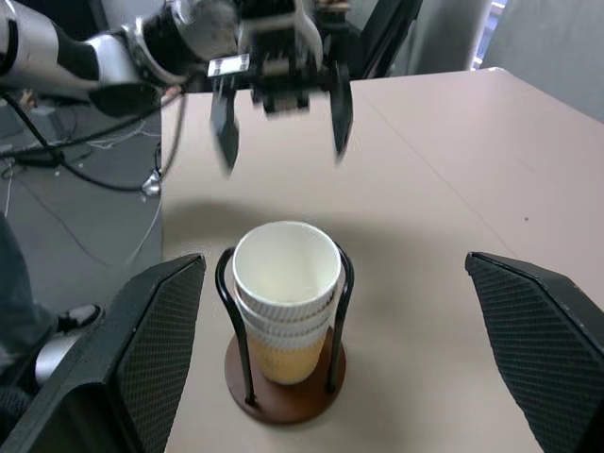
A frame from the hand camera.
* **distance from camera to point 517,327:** 8.1 centimetres
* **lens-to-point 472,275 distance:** 10.3 centimetres
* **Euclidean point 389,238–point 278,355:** 22.6 centimetres
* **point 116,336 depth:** 6.3 centimetres
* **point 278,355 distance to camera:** 25.5 centimetres
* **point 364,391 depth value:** 29.5 centimetres
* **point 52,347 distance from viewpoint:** 44.3 centimetres
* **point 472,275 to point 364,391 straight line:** 22.5 centimetres
